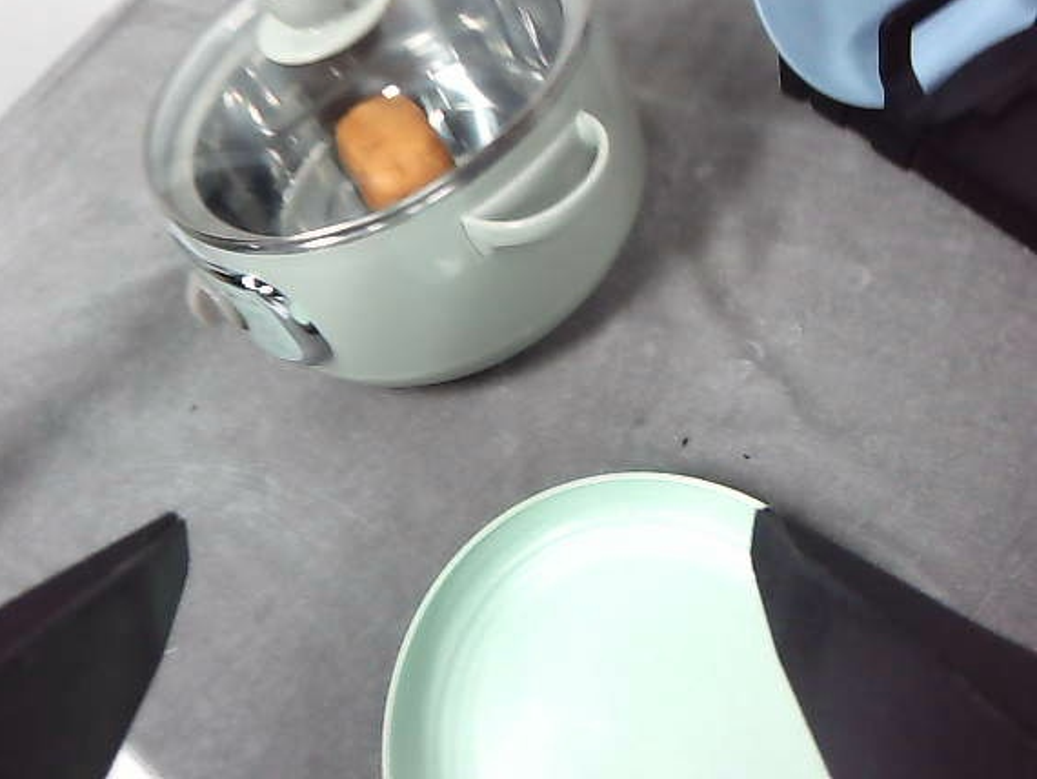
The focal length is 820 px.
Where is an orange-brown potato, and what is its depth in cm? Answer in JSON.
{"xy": [392, 151], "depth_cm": 42.5}
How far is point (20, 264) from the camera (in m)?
0.665
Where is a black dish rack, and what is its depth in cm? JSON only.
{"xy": [966, 133], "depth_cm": 40.7}
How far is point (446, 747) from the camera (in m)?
0.338
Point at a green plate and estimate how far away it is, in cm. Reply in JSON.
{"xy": [590, 641], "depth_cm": 34.4}
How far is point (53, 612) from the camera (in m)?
0.092
